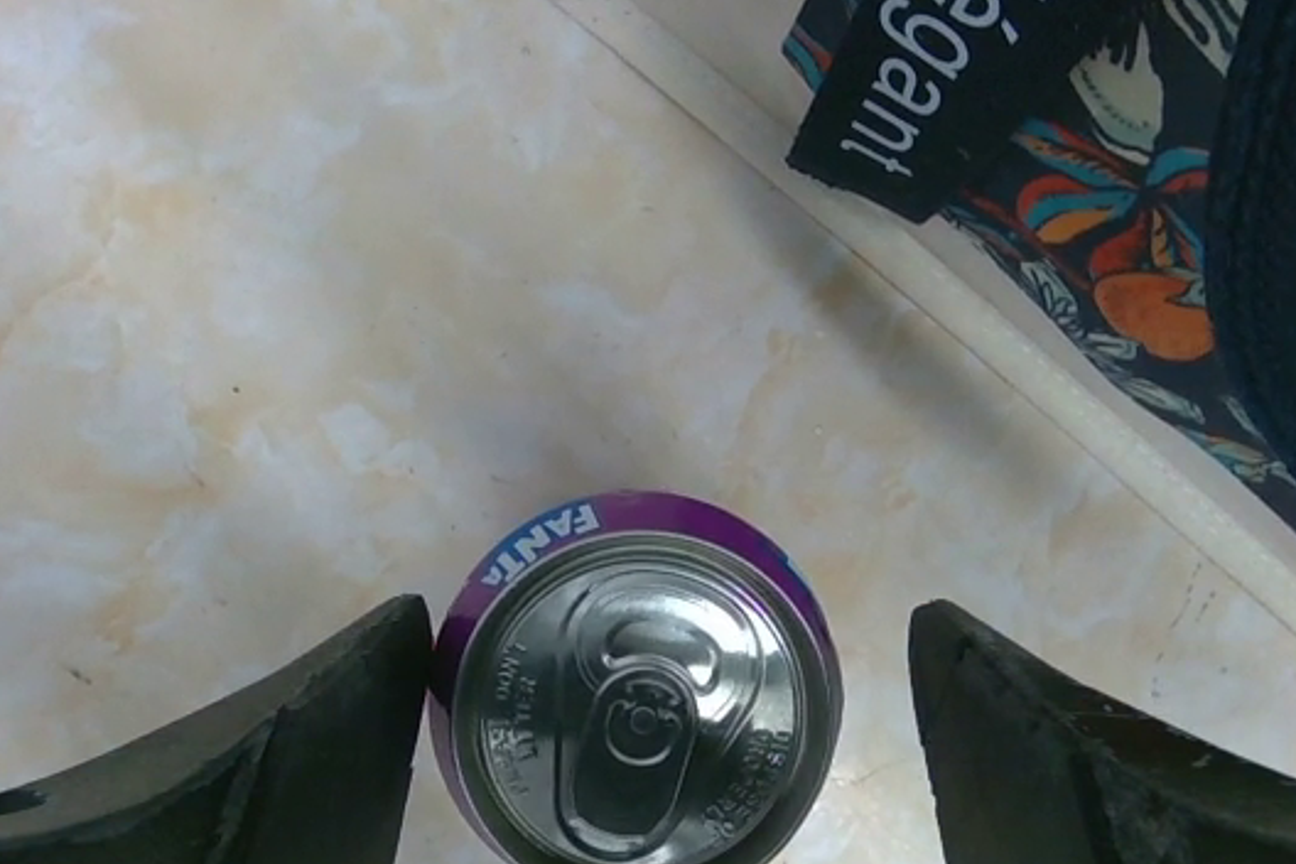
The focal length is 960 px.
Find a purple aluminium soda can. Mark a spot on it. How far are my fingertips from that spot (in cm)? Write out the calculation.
Where the fingertips would meet: at (673, 628), depth ≈ 14.9 cm
Purple aluminium soda can: at (636, 681), depth ≈ 13.4 cm
Ahead = object depth − fingertip depth = 13.4 − 14.9 = -1.5 cm
Right of the fingertips ≈ -0.5 cm
Down from the fingertips ≈ 0.5 cm
Distance = √(ahead² + right² + down²) = √((-1.5)² + (-0.5)² + 0.5²) = 1.7 cm
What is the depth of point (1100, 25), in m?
0.14
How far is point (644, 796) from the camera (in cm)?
13.4
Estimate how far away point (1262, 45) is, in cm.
9.5
